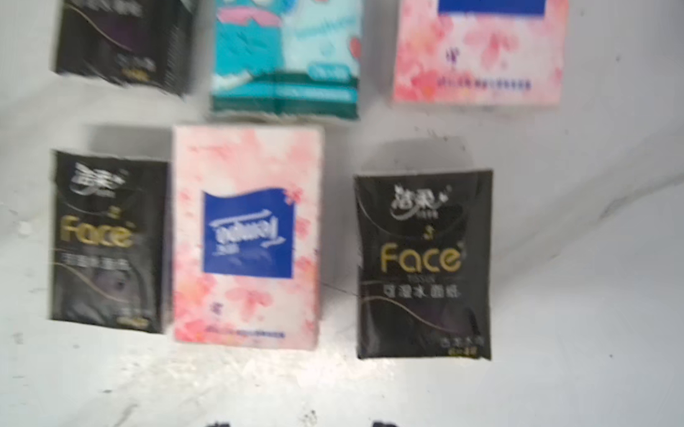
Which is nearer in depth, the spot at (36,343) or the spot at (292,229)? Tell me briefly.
The spot at (292,229), I think.
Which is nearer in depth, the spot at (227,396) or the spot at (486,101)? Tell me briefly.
The spot at (486,101), I think.
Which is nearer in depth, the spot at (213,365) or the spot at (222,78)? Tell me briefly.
The spot at (222,78), I think.
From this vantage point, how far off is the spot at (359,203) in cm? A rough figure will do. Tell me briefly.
Depth: 15 cm.
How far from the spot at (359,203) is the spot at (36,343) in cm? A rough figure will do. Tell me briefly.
Just about 16 cm.
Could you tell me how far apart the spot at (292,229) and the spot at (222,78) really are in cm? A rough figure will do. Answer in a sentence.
I'd say 5 cm.
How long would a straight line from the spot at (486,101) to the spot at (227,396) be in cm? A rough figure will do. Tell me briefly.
Around 15 cm, point to point.
